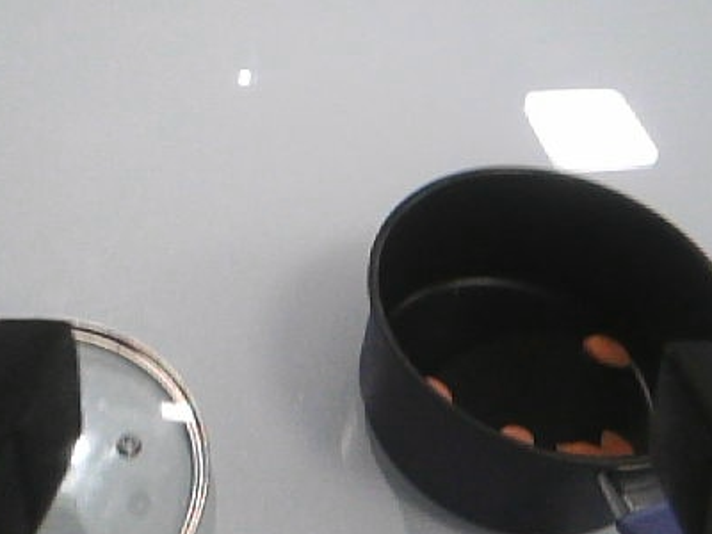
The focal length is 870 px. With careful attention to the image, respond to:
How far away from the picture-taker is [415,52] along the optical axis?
666mm

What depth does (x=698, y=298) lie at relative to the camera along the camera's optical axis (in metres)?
0.413

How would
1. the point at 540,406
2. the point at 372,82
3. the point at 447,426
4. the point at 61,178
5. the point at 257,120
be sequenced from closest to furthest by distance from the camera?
the point at 447,426 → the point at 540,406 → the point at 61,178 → the point at 257,120 → the point at 372,82

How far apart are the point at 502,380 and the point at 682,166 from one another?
0.250 metres

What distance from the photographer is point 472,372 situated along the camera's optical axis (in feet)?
1.496

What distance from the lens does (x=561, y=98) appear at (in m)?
0.646

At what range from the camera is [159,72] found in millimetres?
611

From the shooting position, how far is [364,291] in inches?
19.19

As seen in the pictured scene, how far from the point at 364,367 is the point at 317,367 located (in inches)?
1.47

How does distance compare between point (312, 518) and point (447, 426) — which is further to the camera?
point (312, 518)

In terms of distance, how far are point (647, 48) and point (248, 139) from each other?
0.354 metres

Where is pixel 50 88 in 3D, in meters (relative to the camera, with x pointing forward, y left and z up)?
(0.587, 0.205, 0.121)

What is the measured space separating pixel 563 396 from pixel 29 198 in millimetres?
322

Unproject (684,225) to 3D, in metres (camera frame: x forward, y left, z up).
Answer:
(0.562, -0.213, 0.027)

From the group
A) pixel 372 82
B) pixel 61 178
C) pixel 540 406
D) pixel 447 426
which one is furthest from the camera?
pixel 372 82

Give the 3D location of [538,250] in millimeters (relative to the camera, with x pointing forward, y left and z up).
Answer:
(476, -100, 9)

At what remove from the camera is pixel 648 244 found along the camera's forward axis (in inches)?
17.06

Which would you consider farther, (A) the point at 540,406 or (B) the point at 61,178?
(B) the point at 61,178

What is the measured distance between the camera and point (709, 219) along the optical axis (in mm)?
569

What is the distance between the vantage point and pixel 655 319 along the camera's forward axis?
445mm

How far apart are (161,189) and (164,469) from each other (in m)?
0.185

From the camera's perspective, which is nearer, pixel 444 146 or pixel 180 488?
pixel 180 488

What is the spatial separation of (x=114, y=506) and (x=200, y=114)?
277 millimetres
